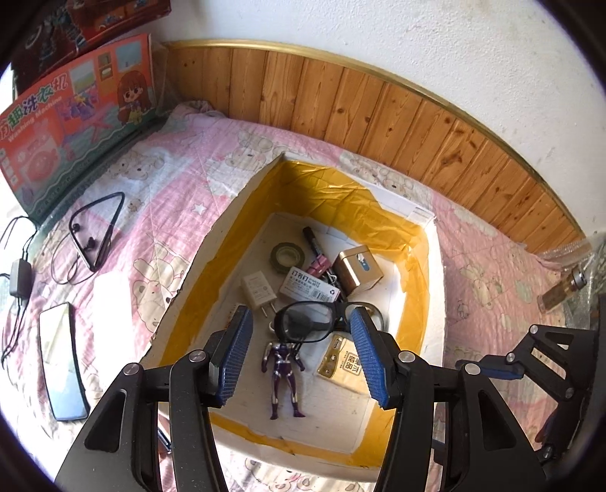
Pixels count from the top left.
the point at (338, 341) distance from viewpoint	10in
farther from viewpoint the point at (411, 122) vs the point at (234, 259)	The point at (411, 122)
the point at (270, 295) depth beyond the point at (373, 375)	8in
the point at (455, 315) camera depth	13in
the point at (270, 295) / the point at (378, 351) distance	8in
the point at (378, 351) observed depth	3in
real distance the point at (338, 341) to the point at (411, 122)	19in
